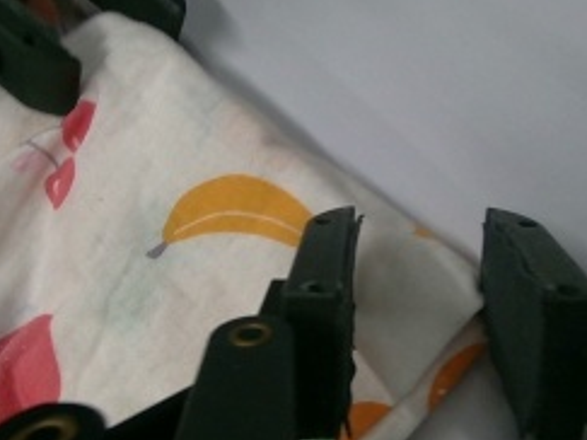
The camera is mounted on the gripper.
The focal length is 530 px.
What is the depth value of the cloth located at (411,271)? approximately 3.9 inches
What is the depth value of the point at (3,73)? approximately 6.0 inches
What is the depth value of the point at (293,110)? approximately 6.2 inches
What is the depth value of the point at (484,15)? approximately 5.6 inches
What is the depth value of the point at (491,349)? approximately 3.8 inches
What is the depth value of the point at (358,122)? approximately 5.7 inches
